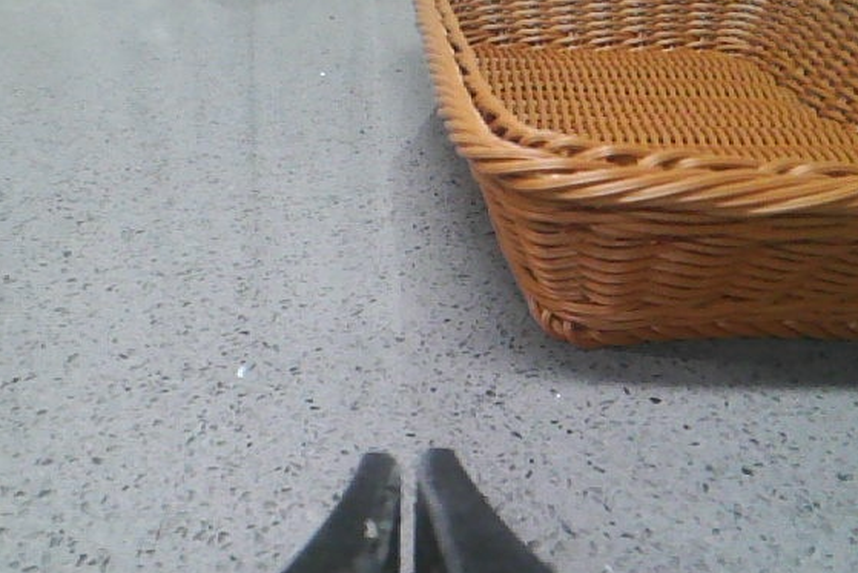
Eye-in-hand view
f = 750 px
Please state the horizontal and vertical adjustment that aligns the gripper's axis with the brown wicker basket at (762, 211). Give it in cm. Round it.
right 8; up 4
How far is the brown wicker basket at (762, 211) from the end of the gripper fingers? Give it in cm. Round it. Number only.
11
